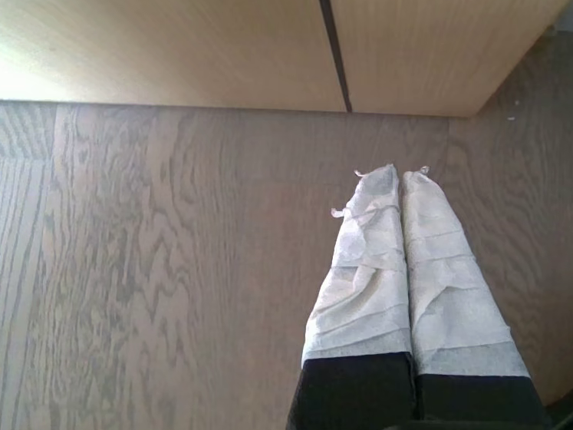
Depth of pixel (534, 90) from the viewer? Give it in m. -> 0.591 meters
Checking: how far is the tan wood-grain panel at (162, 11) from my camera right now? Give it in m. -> 0.374 meters
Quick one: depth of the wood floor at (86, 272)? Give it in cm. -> 67.6 centimeters
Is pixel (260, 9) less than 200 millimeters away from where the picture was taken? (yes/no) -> no
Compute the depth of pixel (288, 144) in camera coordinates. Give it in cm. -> 64.1 centimeters
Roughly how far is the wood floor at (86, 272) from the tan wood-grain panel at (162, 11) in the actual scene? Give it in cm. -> 41.0 centimeters
